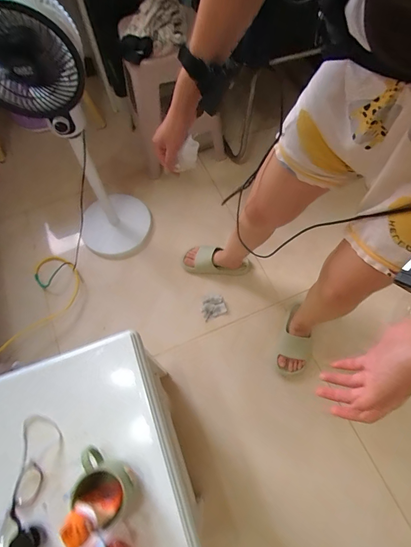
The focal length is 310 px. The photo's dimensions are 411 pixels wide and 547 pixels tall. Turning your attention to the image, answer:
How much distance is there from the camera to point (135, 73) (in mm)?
981

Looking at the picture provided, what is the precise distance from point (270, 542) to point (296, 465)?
21.1 centimetres

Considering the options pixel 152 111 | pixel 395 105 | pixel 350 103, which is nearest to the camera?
pixel 395 105

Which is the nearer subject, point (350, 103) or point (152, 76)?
point (350, 103)

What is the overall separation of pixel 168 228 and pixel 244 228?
0.477 meters

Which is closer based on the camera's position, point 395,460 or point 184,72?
point 184,72

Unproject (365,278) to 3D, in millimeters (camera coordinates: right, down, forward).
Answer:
(287, 10, 557)

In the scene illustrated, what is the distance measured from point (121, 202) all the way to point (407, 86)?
1020 millimetres

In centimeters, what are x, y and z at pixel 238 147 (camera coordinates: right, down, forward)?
(13.4, -52.5, 128.8)

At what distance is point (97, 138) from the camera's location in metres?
1.388

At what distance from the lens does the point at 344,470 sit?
36.81 inches

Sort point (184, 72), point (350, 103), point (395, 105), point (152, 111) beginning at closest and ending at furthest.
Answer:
1. point (395, 105)
2. point (350, 103)
3. point (184, 72)
4. point (152, 111)

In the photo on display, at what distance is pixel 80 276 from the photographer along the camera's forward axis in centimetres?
108.4

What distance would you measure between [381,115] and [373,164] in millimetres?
71

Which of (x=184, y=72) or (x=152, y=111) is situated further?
(x=152, y=111)

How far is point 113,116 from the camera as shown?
1.516 metres

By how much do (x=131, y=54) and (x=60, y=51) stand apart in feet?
1.405

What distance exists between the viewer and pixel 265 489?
901 mm

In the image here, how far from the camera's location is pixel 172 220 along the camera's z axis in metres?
1.242

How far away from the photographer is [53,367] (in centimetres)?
54.0

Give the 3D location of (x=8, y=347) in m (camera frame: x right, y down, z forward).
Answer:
(-0.639, 0.240, 0.969)

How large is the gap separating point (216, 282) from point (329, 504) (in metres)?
0.755

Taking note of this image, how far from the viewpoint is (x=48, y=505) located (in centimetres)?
45.3
